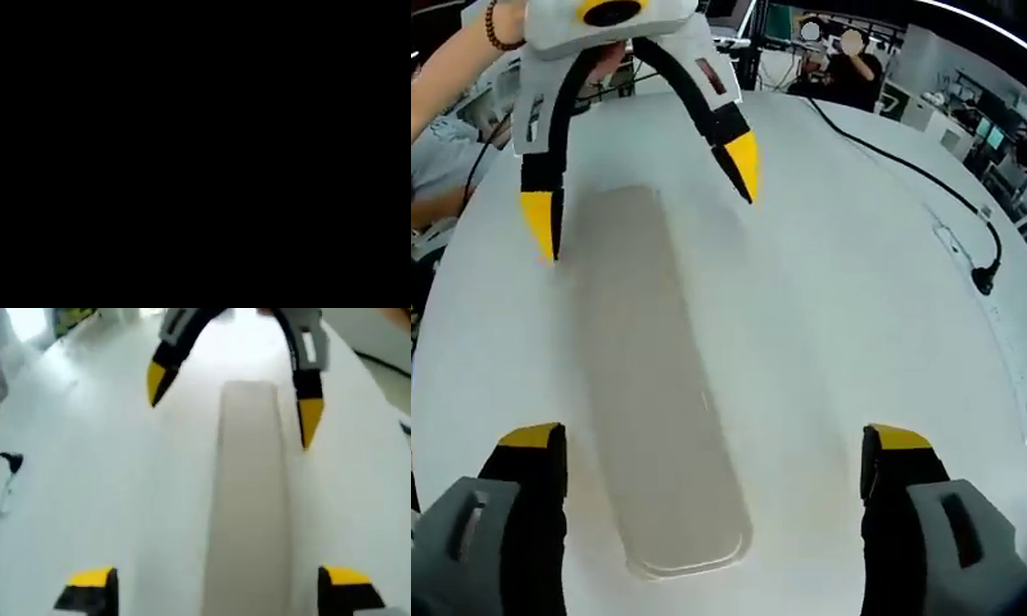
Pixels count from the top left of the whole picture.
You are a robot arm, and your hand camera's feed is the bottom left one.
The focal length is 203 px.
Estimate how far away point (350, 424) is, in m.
0.198
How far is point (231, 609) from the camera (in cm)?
12.4
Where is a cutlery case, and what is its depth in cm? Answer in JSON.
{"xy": [245, 523], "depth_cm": 15.3}
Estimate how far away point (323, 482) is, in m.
0.168
